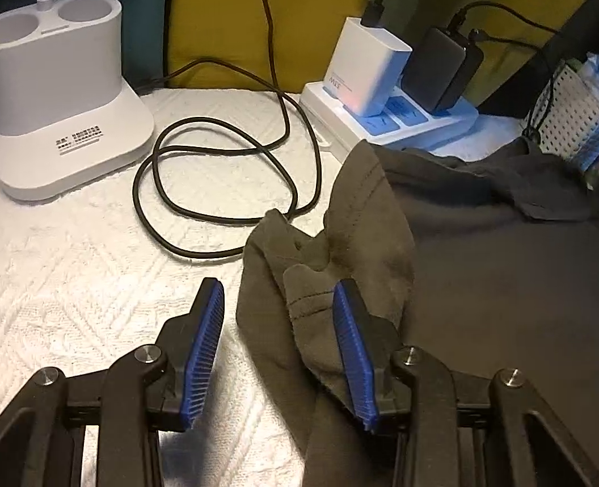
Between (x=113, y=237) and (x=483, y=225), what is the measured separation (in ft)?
0.79

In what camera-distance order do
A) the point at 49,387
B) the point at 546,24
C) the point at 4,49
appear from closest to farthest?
the point at 49,387
the point at 4,49
the point at 546,24

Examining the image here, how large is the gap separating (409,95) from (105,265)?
0.857 ft

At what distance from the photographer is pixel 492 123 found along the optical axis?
359 millimetres

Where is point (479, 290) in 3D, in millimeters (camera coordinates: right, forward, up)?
(114, 200, -32)

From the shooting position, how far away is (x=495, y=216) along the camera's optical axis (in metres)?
0.24

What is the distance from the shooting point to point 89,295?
13.3 cm

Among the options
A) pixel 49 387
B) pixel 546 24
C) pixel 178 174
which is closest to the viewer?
pixel 49 387

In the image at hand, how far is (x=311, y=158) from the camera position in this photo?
22.7cm

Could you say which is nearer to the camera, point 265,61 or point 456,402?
point 456,402

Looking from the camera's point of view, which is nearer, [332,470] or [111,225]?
[332,470]

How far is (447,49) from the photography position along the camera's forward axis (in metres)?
0.22

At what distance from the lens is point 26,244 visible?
0.13 meters

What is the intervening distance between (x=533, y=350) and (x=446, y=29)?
0.24 m

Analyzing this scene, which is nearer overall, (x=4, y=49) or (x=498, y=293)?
(x=4, y=49)

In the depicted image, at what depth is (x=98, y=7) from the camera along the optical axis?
142 millimetres

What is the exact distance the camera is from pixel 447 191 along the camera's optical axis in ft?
0.72

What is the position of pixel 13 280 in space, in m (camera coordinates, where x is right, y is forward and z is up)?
(-0.129, 0.120, -0.022)

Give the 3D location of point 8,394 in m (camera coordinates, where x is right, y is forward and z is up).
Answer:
(-0.115, 0.095, -0.067)

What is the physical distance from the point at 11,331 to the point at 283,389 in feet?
0.40

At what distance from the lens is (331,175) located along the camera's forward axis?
224mm

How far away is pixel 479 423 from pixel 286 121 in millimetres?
219

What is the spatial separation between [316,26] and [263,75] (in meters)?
0.06
